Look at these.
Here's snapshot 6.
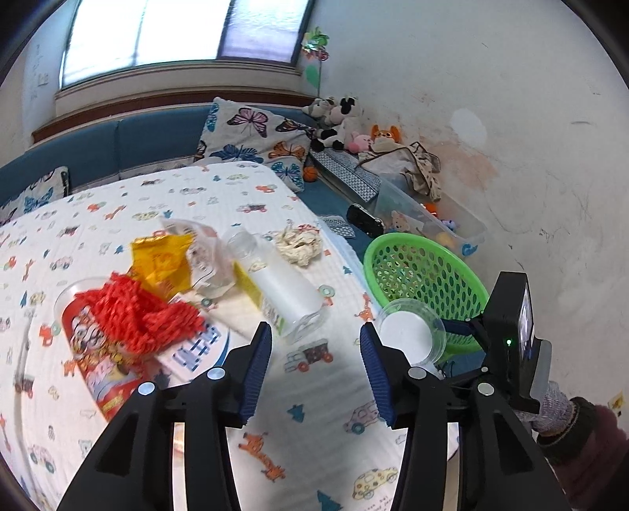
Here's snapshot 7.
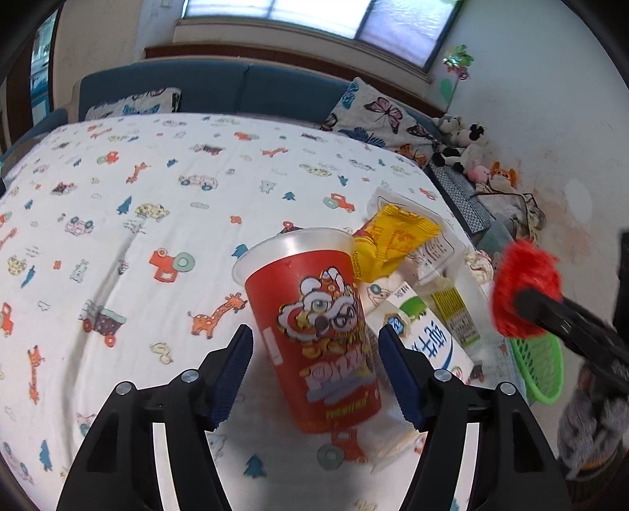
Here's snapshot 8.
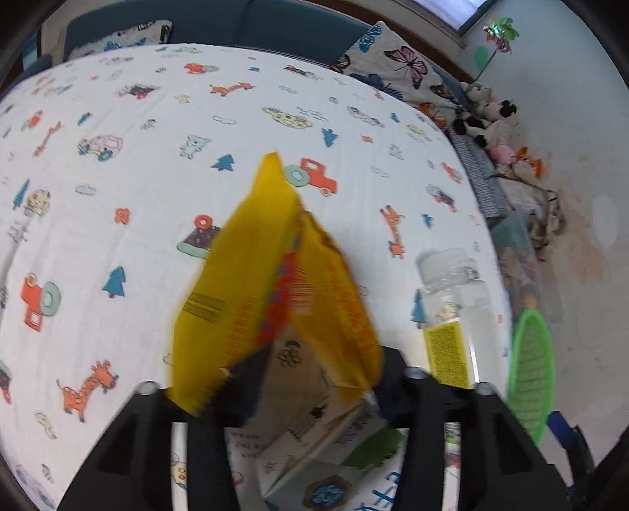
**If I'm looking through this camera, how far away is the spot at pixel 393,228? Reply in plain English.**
The spot at pixel 393,228 has a depth from the camera of 19.9 cm.

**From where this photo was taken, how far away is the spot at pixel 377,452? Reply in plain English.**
The photo places the spot at pixel 377,452 at a depth of 8.4 cm.

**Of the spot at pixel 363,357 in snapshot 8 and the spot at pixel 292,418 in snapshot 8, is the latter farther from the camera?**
yes

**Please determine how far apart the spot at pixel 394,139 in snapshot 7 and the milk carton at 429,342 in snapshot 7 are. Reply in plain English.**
Measured point to point, the spot at pixel 394,139 in snapshot 7 and the milk carton at 429,342 in snapshot 7 are 114.7 cm apart.

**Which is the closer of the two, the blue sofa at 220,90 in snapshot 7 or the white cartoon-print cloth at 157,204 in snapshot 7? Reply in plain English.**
Checking the blue sofa at 220,90 in snapshot 7 against the white cartoon-print cloth at 157,204 in snapshot 7, the one with less depth is the white cartoon-print cloth.

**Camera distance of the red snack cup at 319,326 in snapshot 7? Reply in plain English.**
As far as I can tell, the red snack cup at 319,326 in snapshot 7 is 12.7 cm from the camera.

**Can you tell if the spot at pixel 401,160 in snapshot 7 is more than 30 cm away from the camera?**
yes

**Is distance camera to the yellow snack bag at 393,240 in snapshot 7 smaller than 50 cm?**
yes

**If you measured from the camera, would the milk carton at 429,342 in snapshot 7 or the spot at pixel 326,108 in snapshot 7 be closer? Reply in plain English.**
Comparing how far the milk carton at 429,342 in snapshot 7 and the spot at pixel 326,108 in snapshot 7 are from the camera, the nearer is the milk carton at 429,342 in snapshot 7.

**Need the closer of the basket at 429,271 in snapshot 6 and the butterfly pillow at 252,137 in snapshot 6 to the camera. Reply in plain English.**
In the depth comparison of the basket at 429,271 in snapshot 6 and the butterfly pillow at 252,137 in snapshot 6, the closer one is the basket.

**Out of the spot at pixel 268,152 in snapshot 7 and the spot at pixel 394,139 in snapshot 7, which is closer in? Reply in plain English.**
Between the spot at pixel 268,152 in snapshot 7 and the spot at pixel 394,139 in snapshot 7, the one more in the foreground is the spot at pixel 268,152 in snapshot 7.

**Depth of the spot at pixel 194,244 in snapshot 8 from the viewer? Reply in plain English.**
From where the picture was taken, the spot at pixel 194,244 in snapshot 8 is about 13.1 cm away.

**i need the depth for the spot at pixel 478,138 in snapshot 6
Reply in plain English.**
The depth at the spot at pixel 478,138 in snapshot 6 is 72.5 cm.

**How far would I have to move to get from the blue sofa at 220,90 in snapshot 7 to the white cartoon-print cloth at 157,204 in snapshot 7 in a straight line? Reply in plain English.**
distance from the blue sofa at 220,90 in snapshot 7 to the white cartoon-print cloth at 157,204 in snapshot 7 is roughly 105.6 cm

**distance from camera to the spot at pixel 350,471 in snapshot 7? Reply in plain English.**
The spot at pixel 350,471 in snapshot 7 has a depth from the camera of 13.3 cm.

